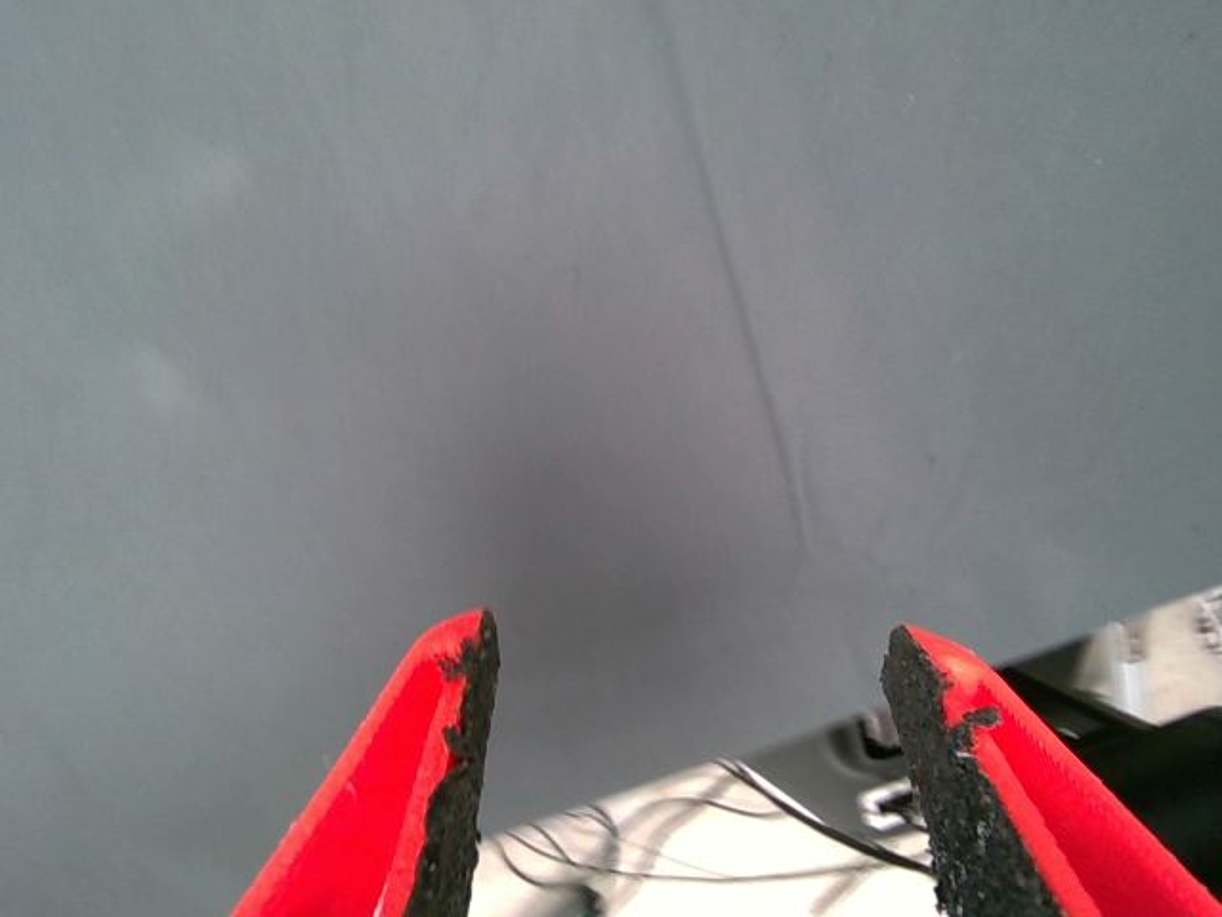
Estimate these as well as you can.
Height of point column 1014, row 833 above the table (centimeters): 17.1
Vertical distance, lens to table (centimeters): 22.2
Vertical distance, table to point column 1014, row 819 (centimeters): 17.1
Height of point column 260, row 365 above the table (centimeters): 0.0
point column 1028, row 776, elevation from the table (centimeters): 16.6
